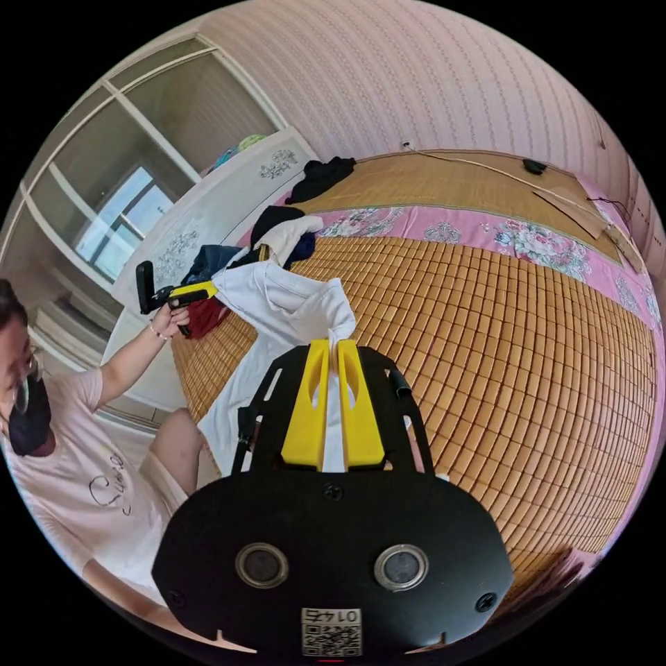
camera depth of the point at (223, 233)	105.8 cm
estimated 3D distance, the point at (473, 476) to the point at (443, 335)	24.5 cm
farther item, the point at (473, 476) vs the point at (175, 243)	the point at (175, 243)
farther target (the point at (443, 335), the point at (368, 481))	the point at (443, 335)
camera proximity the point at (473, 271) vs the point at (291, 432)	the point at (291, 432)
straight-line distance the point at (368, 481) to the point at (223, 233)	146.6 cm
